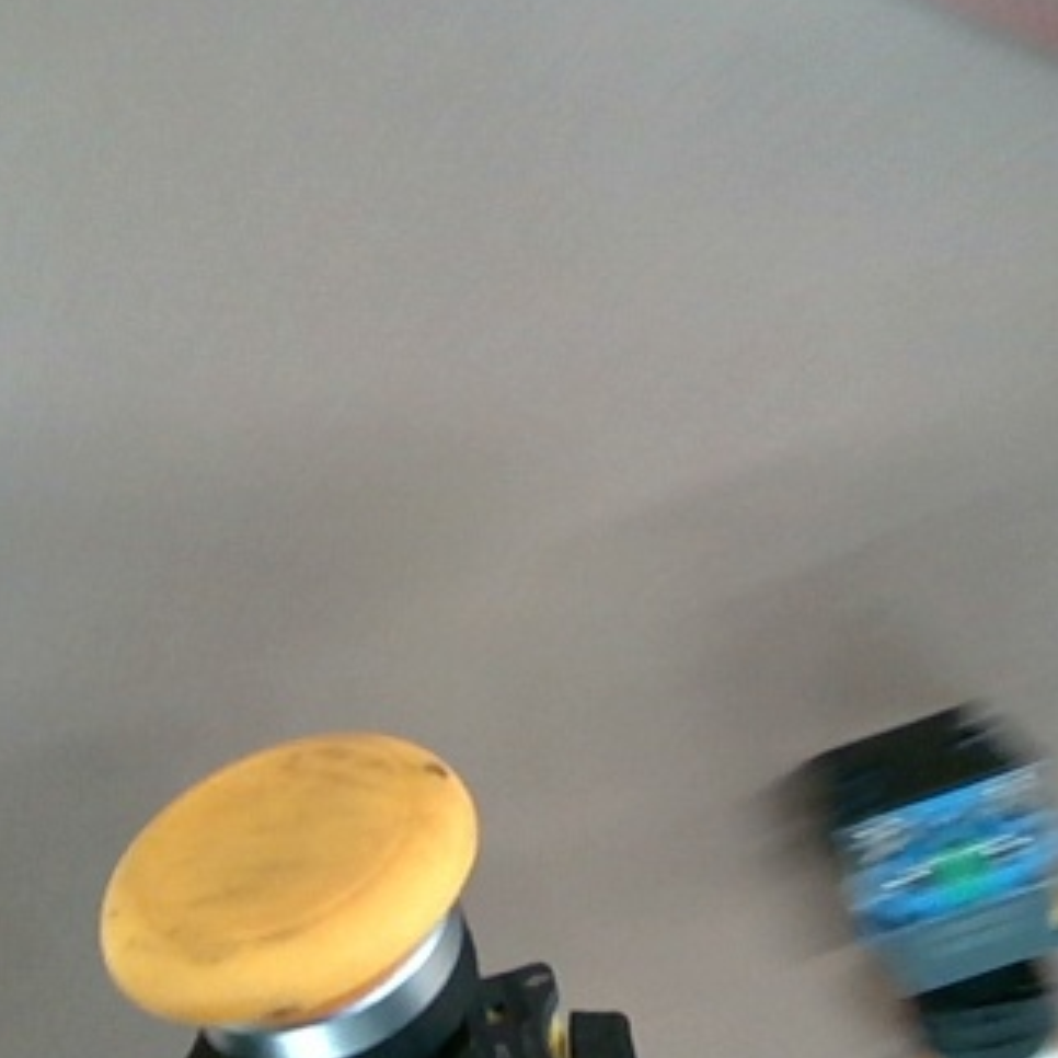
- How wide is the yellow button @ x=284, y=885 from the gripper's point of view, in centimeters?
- Best guess: 3.8 cm.
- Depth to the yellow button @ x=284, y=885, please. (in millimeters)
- It's roughly 120 mm from the lens.
